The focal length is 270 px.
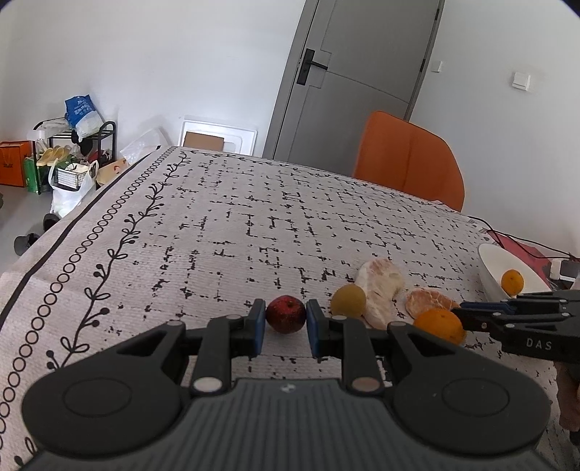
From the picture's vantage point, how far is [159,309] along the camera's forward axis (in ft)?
0.515

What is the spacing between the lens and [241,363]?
0.481 ft

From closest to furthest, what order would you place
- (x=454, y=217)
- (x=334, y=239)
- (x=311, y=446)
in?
(x=311, y=446), (x=334, y=239), (x=454, y=217)

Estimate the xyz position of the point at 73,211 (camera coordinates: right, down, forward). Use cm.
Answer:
(-22.2, -3.2, 21.2)

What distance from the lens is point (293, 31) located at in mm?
1231

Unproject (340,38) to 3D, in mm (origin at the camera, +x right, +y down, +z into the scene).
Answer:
(314, -1226, 1261)

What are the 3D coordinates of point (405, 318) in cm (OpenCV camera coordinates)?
(10.2, 6.7, 21.4)

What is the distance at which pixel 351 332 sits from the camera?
91mm

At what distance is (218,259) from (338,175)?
354mm

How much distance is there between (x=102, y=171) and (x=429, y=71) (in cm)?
215.8

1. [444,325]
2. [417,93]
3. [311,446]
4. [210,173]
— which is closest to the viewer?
[311,446]

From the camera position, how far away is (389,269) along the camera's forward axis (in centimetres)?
24.5

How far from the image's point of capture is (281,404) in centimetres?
5.3

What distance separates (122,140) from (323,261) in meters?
1.782

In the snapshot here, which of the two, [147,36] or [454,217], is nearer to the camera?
[454,217]

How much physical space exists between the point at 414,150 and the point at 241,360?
2.843 feet

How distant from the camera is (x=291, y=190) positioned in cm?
37.4

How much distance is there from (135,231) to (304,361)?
0.176 metres

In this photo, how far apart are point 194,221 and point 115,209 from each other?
0.085m

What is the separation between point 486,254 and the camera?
1.039 feet

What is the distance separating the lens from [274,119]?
1529 mm

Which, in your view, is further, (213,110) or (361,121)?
(361,121)
